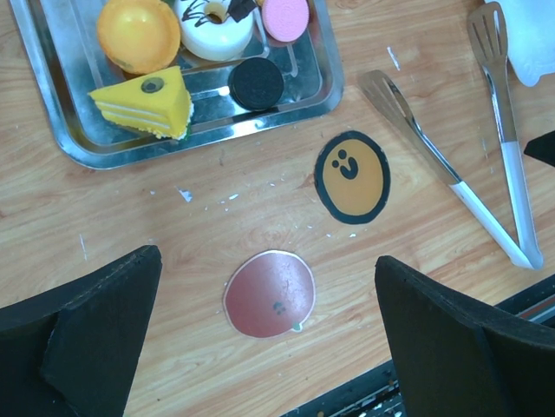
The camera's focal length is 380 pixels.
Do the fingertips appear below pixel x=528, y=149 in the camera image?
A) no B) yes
B)

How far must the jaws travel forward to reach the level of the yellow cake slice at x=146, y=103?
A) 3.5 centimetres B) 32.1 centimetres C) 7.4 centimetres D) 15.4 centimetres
D)

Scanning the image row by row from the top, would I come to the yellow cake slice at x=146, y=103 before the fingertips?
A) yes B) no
A)

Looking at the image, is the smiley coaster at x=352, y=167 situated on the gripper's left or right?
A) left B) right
B)

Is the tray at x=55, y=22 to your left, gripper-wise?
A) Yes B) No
A)

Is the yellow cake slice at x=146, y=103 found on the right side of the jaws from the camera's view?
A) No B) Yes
A)

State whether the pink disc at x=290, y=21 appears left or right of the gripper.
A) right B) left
A)

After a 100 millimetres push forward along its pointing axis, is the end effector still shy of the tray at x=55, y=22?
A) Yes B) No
A)

